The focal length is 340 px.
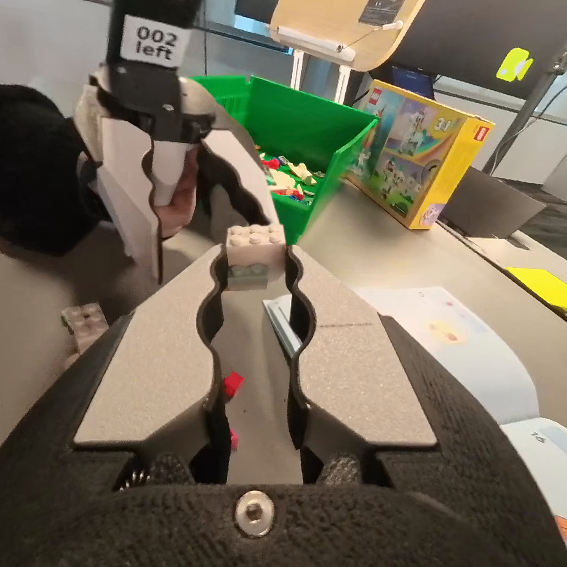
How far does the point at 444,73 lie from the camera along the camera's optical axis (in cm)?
169.6

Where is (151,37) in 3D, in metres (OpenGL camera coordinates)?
(-0.080, 0.147, -0.194)

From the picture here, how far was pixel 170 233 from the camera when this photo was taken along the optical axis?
25.5cm

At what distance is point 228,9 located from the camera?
242.4 centimetres

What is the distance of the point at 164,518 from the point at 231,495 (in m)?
0.010

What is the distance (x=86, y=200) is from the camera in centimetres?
21.4

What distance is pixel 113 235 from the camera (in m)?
0.280

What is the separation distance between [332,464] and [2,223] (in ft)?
0.958

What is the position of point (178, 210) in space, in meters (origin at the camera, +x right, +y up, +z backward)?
(-0.079, 0.054, -0.244)

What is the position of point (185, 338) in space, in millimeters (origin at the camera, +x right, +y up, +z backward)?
(-26, -14, -86)

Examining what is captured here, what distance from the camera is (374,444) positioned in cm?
6.5

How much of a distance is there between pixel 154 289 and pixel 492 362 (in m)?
0.253

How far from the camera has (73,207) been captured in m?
0.254

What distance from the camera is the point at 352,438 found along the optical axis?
66 millimetres

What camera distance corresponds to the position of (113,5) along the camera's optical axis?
0.175 metres

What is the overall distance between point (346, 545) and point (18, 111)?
1.098 feet
